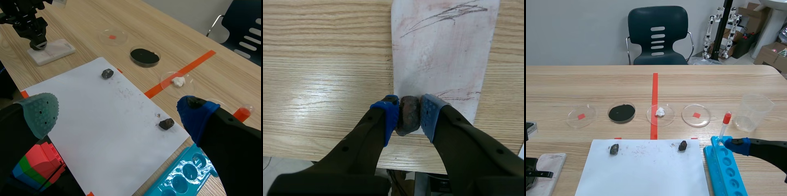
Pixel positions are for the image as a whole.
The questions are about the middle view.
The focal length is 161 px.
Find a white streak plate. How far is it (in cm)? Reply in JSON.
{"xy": [442, 53], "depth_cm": 9.7}
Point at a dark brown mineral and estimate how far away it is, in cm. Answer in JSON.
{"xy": [408, 119], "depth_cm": 12.8}
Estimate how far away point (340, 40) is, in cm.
11.5
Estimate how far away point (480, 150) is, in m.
0.08
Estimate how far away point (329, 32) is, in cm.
11.3
